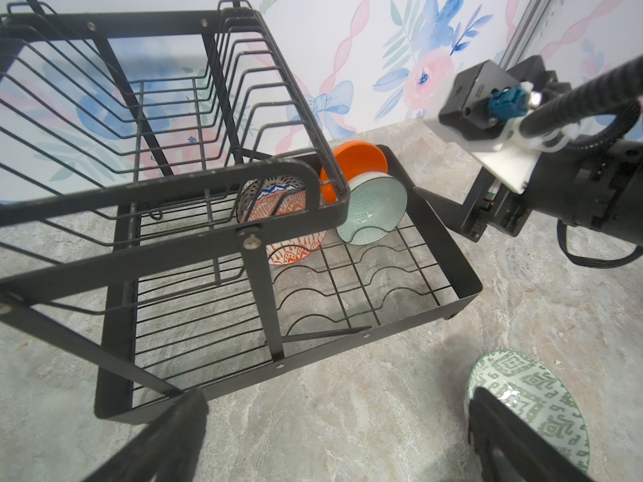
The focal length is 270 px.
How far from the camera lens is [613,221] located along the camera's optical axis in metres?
0.161

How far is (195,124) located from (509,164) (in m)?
0.450

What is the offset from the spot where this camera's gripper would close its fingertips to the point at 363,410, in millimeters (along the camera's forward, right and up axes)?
(209, 44, -128)

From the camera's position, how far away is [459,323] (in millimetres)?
364

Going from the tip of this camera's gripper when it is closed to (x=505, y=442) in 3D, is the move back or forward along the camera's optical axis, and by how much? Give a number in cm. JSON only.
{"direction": "back", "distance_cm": 2.3}

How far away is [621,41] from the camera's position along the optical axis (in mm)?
480

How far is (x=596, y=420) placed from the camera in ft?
0.986

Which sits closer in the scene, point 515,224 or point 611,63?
point 515,224

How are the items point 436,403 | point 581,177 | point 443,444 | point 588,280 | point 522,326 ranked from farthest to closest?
1. point 588,280
2. point 522,326
3. point 436,403
4. point 443,444
5. point 581,177

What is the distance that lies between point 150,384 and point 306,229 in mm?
185

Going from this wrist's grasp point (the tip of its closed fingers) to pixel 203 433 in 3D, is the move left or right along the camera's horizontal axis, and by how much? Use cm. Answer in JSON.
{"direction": "left", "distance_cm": 4.6}

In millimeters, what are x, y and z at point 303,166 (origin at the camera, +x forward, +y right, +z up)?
(110, -7, 28)

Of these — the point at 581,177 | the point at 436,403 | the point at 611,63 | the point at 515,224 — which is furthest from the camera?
the point at 611,63

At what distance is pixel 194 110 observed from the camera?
1.441ft

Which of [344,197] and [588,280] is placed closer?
[344,197]

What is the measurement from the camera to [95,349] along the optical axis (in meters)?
0.154

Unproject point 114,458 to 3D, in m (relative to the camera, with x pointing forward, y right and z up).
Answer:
(0.068, -0.050, -0.049)

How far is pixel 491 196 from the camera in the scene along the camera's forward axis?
213 millimetres

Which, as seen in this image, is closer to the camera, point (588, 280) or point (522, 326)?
point (522, 326)

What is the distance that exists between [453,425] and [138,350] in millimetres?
377

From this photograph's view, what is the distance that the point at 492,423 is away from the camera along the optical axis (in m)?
0.076

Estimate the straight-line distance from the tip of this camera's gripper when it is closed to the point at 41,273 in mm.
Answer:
119

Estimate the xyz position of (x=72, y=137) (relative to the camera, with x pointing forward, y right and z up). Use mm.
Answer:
(397, -342, 133)

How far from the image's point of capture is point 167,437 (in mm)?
74

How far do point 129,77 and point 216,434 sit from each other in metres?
0.429

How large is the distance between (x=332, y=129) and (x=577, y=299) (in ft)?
1.701

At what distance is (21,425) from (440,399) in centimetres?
44.7
